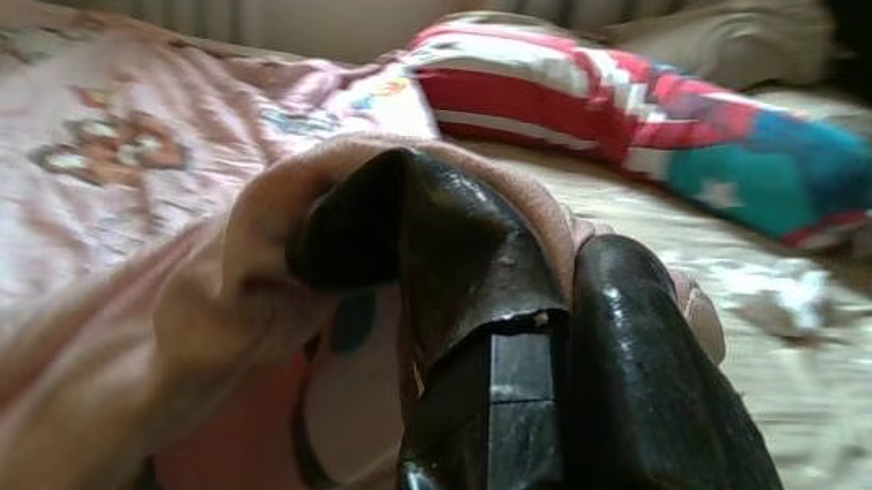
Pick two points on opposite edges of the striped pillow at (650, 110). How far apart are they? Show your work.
True span ≈ 21.2 cm
Edges: (630, 174), (665, 65)
Apparent span = √((665 - 630)² + (174 - 65)²) = 114 px
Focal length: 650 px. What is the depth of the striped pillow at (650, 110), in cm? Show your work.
Depth = focal length × true span / apparent span = 650 × 21.2 / 114 = 120.9 cm
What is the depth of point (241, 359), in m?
0.121
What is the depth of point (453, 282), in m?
0.070
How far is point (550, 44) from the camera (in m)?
1.181
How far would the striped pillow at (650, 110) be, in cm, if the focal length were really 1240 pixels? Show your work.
Depth = focal length × true span / apparent span = 1240 × 21.2 / 114 = 230.6 cm
